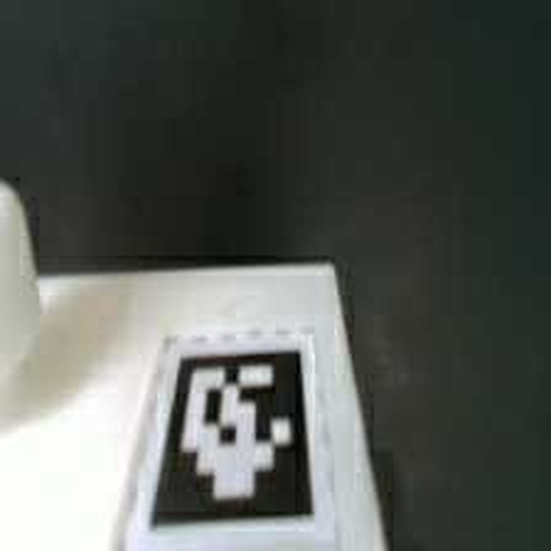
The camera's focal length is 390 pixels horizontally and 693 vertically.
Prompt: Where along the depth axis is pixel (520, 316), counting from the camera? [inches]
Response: 5.6 inches

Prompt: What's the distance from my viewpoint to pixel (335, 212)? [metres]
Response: 0.130 metres

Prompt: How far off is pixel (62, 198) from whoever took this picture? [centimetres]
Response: 12.7 centimetres

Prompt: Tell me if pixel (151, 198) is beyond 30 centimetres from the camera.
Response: no

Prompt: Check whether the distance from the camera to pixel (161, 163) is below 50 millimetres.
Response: no

